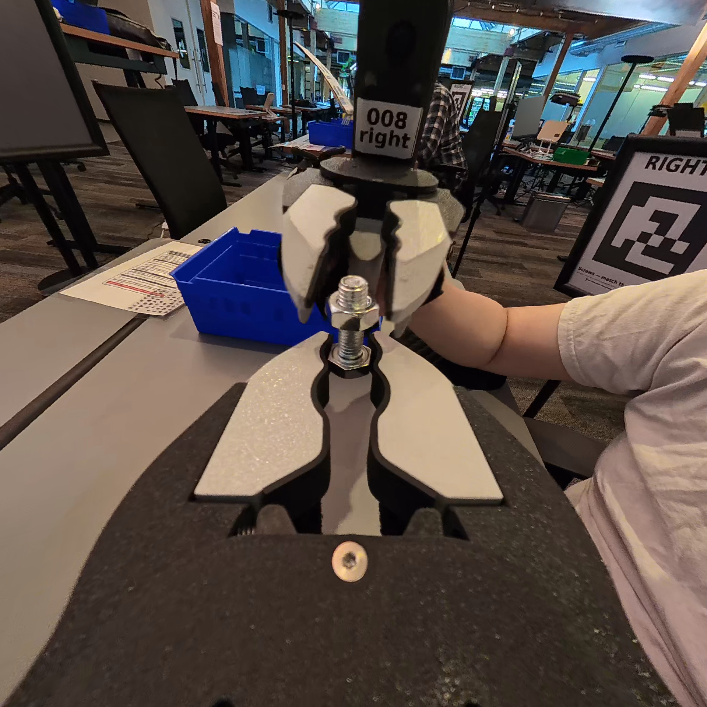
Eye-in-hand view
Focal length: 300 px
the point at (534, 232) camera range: 3.6 meters.
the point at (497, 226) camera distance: 3.6 meters.
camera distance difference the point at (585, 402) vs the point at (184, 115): 0.3 meters.
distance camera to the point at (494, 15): 4.9 meters.
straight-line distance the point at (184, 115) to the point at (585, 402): 2.2 meters.
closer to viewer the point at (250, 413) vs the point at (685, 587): The point at (250, 413).
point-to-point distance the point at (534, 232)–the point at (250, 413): 4.4 meters.
